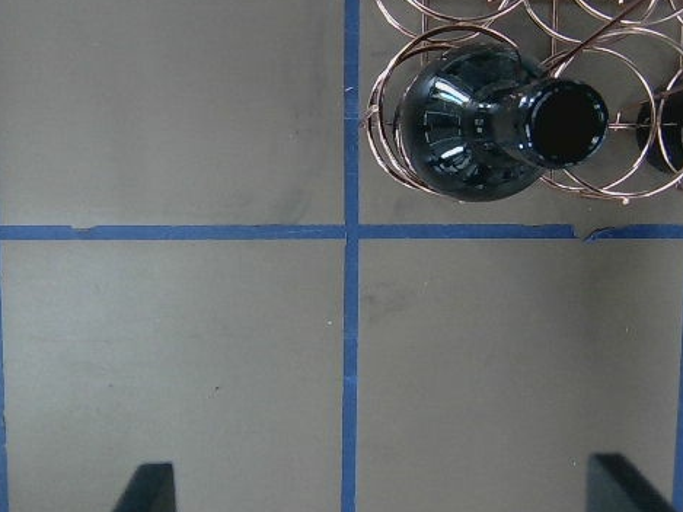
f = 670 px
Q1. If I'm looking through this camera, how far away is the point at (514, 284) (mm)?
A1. 471 mm

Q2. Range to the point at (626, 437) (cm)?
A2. 49.0 cm

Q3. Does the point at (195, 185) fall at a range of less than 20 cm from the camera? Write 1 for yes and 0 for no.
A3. 0

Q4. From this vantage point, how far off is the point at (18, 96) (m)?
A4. 0.441 m

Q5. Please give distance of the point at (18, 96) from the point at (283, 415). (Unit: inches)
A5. 11.1 in

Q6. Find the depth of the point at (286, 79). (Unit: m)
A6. 0.445 m

